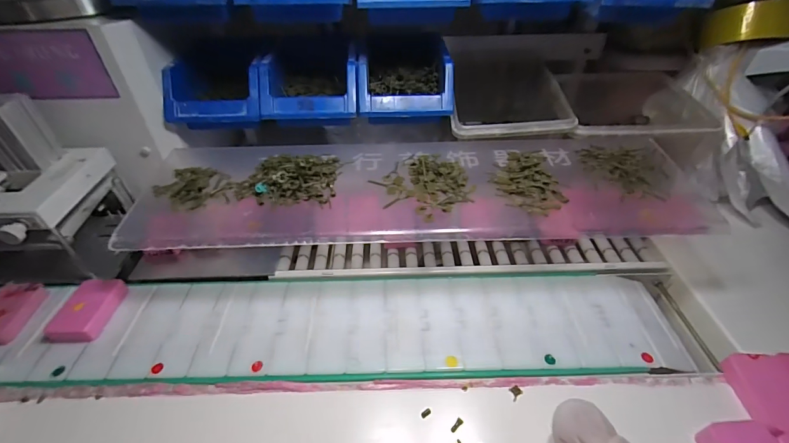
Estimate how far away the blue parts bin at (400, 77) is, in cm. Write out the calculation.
Edge pixels: (357, 77), (454, 77)
Physical span: about 13.6 cm
Span in pixels = 454 - 357 = 97 px
Focal length: about 370 px
Distance from the camera = focal length * physical span / span in pixels = 370 * 13.6 / 97 = 51.9 cm
